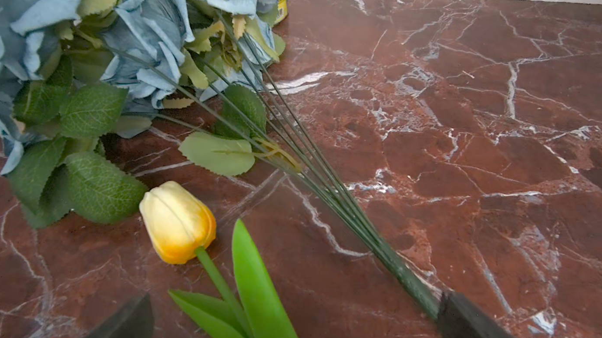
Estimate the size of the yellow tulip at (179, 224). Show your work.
Physical size ≈ 4.0 cm
Edge pixels: (158, 186), (195, 252)
Size in pixels = sqrt((195 - 158)^2 + (252 - 186)^2) = 76 px
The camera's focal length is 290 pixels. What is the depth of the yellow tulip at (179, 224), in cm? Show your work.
Depth = focal length * physical size / size in pixels = 290 * 4.0 / 76 = 15.3 cm
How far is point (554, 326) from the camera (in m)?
0.157
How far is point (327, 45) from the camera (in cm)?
31.0
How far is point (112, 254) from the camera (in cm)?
17.1
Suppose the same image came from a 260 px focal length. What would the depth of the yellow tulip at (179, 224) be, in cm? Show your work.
Depth = focal length * physical size / size in pixels = 260 * 4.0 / 76 = 13.7 cm
